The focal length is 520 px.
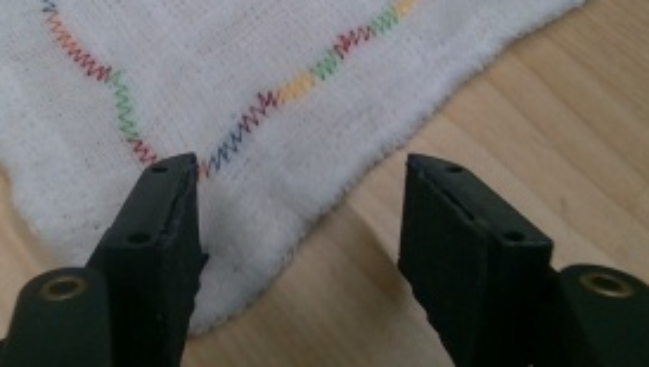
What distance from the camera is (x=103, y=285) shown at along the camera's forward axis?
0.201 ft

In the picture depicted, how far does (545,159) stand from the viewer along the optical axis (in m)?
0.13

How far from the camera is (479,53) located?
0.14 m

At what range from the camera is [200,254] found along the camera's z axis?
0.292 feet

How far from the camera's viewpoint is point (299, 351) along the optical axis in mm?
106

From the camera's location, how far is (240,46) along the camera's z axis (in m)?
0.13

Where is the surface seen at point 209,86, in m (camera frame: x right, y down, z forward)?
(-0.028, -0.024, 0.122)

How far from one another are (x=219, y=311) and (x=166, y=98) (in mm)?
51

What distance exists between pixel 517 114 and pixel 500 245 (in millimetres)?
78

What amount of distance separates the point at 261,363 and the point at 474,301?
1.94 inches

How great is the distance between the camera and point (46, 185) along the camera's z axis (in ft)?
0.35

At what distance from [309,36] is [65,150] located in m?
0.07

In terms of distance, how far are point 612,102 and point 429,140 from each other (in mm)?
53

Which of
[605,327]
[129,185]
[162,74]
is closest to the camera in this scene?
[605,327]

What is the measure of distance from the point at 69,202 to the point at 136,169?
21 millimetres

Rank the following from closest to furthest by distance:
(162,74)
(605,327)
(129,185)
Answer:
1. (605,327)
2. (129,185)
3. (162,74)

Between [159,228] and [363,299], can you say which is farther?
[363,299]

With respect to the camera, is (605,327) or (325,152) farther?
(325,152)

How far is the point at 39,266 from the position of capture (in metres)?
0.10

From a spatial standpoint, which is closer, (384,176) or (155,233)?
(155,233)

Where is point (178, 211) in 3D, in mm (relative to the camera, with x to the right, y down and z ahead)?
(-22, 4, 75)

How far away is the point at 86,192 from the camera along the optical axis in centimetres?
10.4

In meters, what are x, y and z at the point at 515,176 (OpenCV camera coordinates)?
(0.045, -0.002, 0.130)
